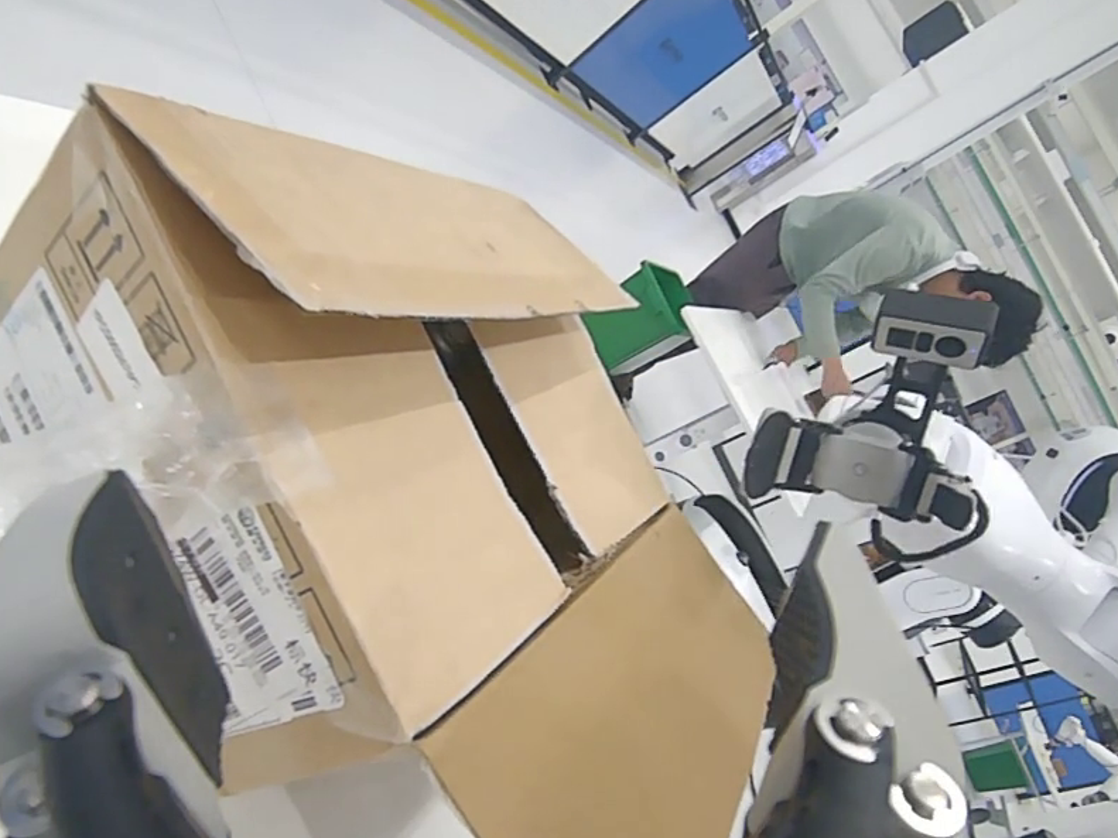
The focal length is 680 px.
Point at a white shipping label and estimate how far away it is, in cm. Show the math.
Position in the image: (272, 662)
Endpoints: (224, 513), (286, 720)
Apparent span = √((286 − 224)² + (720 − 513)²) = 216 px
Real span ≈ 7.4 cm
Depth = focal length × real span ÷ apparent span = 680 × 7.4 ÷ 216 = 23.3 cm
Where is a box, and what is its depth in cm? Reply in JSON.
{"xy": [474, 573], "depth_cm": 25.9}
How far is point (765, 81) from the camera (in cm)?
452.5
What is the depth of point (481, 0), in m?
3.020
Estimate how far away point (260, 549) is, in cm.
21.5
